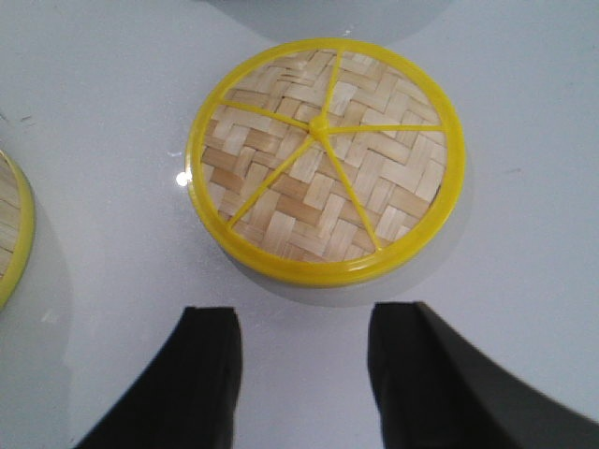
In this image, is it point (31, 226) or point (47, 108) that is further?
point (47, 108)

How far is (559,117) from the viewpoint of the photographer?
0.39m

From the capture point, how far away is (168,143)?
41.0cm

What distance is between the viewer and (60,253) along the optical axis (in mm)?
376

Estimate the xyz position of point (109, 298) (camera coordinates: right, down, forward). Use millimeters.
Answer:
(-145, 66, 358)

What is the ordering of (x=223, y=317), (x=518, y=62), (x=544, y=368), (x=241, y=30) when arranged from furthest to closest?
(x=241, y=30), (x=518, y=62), (x=544, y=368), (x=223, y=317)

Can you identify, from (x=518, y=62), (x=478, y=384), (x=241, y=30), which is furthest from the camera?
(x=241, y=30)

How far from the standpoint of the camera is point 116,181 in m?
0.40

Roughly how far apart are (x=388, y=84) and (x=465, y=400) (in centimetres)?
34.3

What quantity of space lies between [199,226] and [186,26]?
21.5 cm

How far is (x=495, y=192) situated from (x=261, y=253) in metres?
0.19

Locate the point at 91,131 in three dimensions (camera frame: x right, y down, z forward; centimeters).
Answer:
(-18.6, -7.4, 42.0)

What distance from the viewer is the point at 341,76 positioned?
385 millimetres

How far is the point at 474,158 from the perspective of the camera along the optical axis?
0.38 meters

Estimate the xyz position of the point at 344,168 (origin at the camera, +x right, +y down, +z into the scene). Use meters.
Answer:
(0.036, -0.034, 0.346)

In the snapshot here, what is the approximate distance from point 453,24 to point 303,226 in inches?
9.97

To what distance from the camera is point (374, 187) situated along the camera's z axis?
34.4 cm

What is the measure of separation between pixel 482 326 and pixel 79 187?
342 millimetres

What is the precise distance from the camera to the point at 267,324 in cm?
34.2

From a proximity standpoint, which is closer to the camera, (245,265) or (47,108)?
(245,265)

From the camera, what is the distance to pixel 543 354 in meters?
0.32

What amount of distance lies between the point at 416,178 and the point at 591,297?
5.85 inches

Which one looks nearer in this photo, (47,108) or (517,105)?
(517,105)
